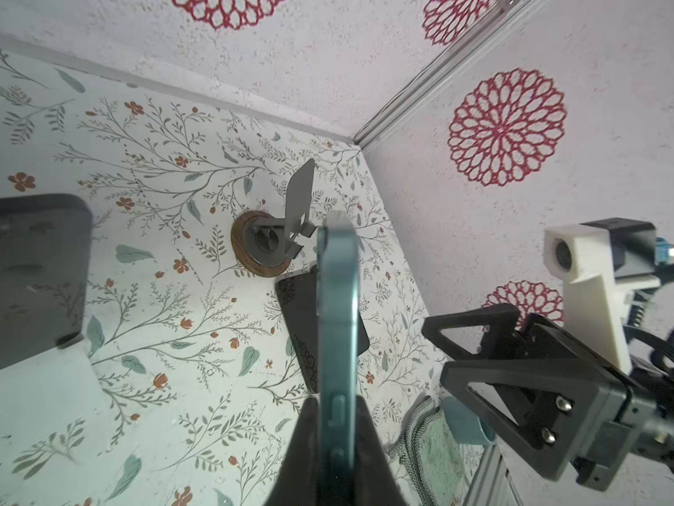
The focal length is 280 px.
Relative to the camera, the point at column 414, row 487 sits at a depth of 0.433 metres.
The camera sees the point at column 577, row 317 at a depth of 0.197 metres.
Looking through the camera, the point at column 530, row 163 is about 0.551 metres away.
The point at column 4, row 369 has a depth from the camera of 0.197 metres.
The point at column 663, row 90 lies at roughly 0.433 metres from the camera.
